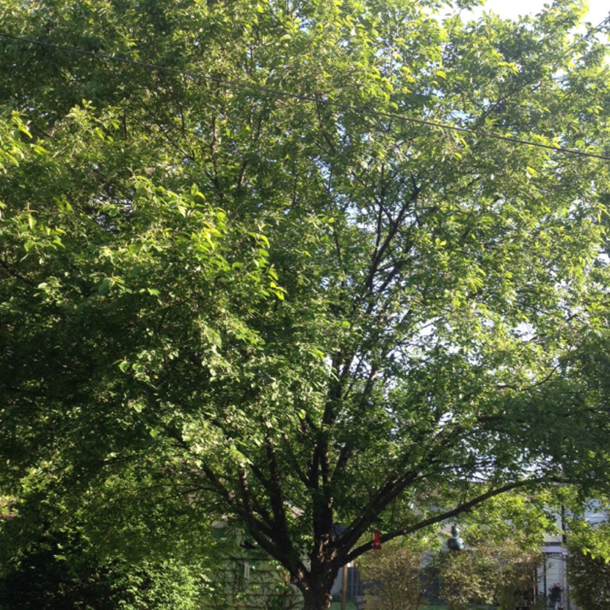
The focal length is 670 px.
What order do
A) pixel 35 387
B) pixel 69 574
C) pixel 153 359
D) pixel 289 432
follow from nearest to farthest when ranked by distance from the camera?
1. pixel 153 359
2. pixel 35 387
3. pixel 289 432
4. pixel 69 574

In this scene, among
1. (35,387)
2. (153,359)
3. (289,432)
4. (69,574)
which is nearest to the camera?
(153,359)

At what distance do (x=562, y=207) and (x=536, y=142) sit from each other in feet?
4.41

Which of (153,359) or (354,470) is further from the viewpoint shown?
(354,470)

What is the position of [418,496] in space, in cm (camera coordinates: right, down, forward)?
(176, 298, 1037)

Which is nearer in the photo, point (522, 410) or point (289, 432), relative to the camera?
point (522, 410)

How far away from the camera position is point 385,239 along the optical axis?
393 inches

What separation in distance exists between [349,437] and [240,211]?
323 cm

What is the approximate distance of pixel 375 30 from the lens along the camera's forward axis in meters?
9.08

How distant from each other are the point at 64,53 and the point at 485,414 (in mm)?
6635

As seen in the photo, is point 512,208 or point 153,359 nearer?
point 153,359

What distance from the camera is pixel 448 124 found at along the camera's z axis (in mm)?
8656

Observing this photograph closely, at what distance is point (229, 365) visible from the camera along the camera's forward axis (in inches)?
226

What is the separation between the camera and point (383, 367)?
8.83 meters

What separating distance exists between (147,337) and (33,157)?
2118 millimetres

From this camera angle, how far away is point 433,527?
11.5 m

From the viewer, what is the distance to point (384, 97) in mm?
8117

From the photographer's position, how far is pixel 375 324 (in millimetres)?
8688

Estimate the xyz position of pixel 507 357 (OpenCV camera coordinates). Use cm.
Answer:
(236, 61, 777)

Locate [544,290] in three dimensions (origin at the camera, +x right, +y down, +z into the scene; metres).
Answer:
(3.23, -0.20, 8.98)

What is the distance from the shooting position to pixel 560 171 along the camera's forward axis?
31.4 feet

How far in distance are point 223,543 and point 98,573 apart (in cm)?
279

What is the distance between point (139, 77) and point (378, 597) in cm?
1768
